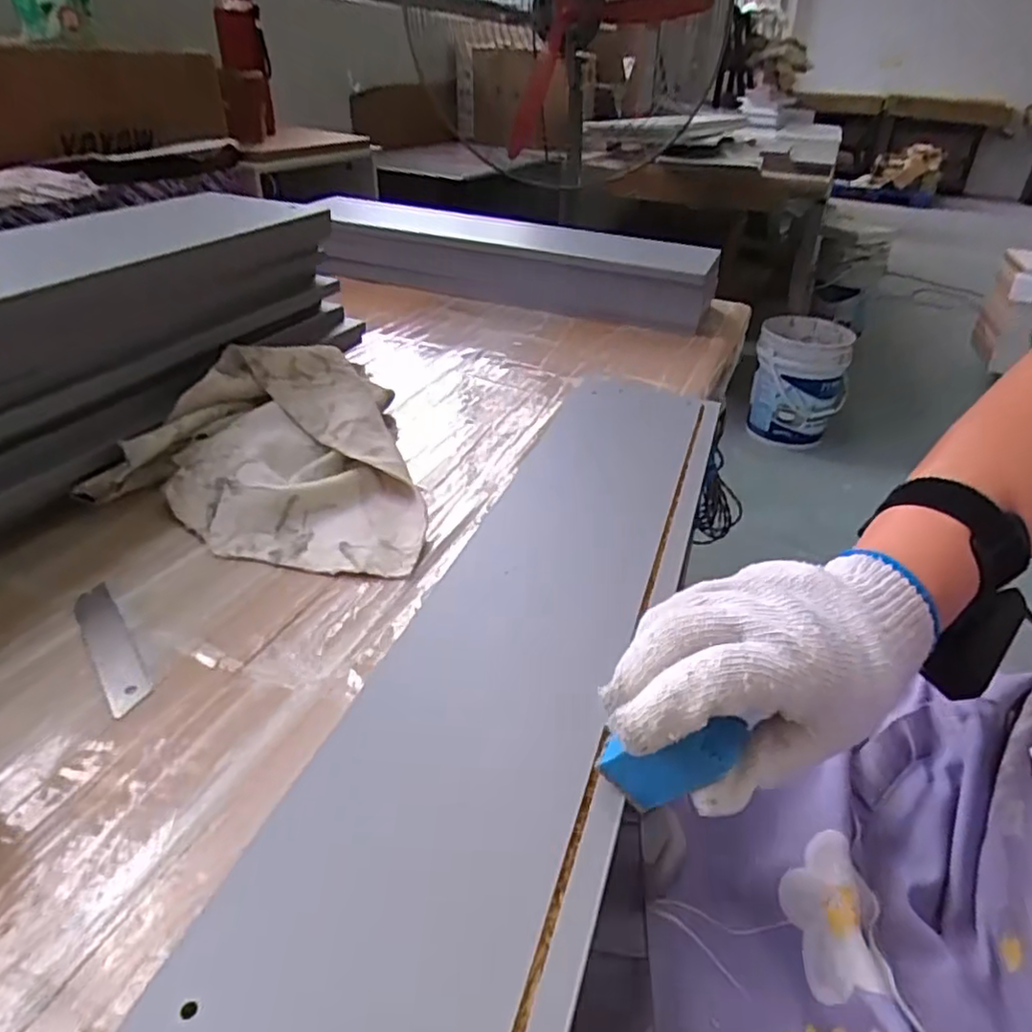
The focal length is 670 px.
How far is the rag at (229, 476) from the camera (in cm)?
47.7
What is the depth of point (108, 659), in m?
0.336
